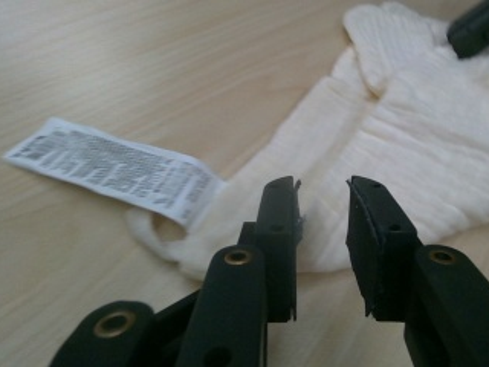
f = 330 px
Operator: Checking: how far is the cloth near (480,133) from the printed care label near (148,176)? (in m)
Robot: 0.171 m
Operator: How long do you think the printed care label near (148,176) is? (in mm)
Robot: 87 mm
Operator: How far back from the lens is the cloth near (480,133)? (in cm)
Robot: 17.8 cm
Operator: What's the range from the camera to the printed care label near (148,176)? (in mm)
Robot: 149 mm
